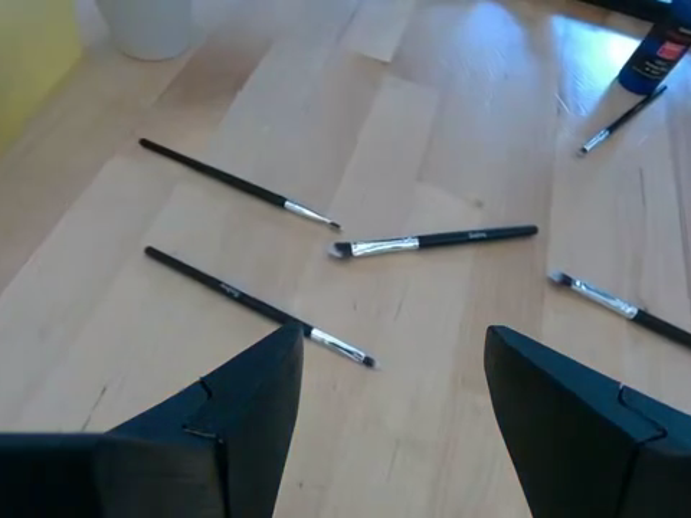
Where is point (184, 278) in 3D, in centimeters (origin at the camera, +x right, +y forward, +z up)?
(-8.8, 25.6, -1.1)

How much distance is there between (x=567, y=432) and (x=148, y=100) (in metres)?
0.33

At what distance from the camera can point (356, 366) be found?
0.24 metres

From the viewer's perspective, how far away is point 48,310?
0.777ft

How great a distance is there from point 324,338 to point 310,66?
0.23 m

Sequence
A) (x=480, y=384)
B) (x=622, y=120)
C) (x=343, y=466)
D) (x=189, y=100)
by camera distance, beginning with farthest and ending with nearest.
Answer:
(x=622, y=120) > (x=189, y=100) > (x=480, y=384) > (x=343, y=466)

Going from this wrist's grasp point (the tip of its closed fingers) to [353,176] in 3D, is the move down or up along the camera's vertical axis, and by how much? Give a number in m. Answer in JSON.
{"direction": "up", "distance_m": 0.075}

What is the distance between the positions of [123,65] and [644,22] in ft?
1.61

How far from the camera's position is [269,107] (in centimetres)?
33.3

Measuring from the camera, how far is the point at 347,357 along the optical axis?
0.24 m

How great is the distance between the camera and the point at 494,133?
0.35 metres

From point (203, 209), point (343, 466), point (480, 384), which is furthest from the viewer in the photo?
point (203, 209)

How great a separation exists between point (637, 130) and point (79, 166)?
41.2cm

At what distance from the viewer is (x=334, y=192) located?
0.30 meters

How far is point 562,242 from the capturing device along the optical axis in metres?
0.30

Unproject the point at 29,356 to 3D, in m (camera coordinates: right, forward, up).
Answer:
(-0.153, 0.224, -0.047)

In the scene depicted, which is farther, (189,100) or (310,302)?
(189,100)

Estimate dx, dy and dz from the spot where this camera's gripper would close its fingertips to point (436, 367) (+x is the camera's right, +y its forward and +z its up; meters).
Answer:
(0.037, 0.137, -0.038)

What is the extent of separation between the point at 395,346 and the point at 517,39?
0.33 m

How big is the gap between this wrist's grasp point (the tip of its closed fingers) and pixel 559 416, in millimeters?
43

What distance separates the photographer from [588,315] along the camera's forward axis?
10.85 inches

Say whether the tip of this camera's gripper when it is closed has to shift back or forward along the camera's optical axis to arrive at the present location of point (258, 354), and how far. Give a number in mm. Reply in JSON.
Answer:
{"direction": "back", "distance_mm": 23}

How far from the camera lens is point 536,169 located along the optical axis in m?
0.34

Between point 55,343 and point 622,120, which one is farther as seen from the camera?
point 622,120

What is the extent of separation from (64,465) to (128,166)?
0.947 ft

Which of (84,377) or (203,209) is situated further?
(203,209)

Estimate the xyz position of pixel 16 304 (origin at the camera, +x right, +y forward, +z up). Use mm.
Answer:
(-168, 236, -23)
